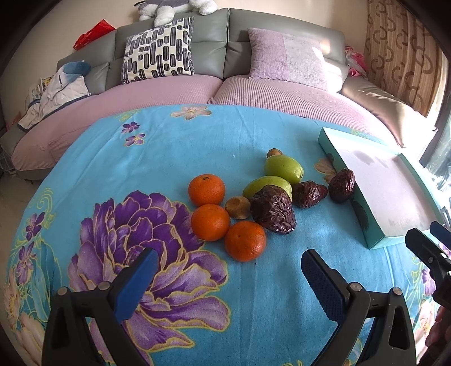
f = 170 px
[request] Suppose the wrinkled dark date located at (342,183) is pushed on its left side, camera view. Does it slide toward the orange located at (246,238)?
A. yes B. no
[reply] B. no
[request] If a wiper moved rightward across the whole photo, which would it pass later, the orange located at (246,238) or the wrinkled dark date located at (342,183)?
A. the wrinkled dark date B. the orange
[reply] A. the wrinkled dark date
